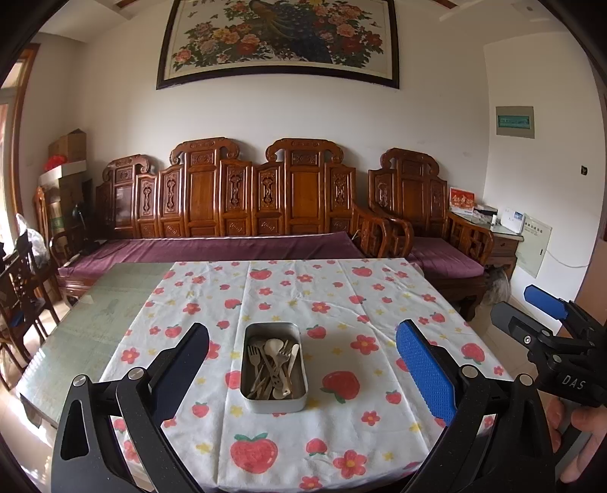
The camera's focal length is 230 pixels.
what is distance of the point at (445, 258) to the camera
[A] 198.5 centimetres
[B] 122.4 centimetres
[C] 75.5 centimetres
[B]
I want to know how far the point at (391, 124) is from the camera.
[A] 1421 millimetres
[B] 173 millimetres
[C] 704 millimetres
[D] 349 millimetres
[A]
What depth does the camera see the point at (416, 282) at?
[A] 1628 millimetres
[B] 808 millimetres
[B]
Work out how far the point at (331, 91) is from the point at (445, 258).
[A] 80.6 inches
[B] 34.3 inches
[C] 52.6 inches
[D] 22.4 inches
[C]
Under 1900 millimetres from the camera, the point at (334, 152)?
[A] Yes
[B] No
[A]
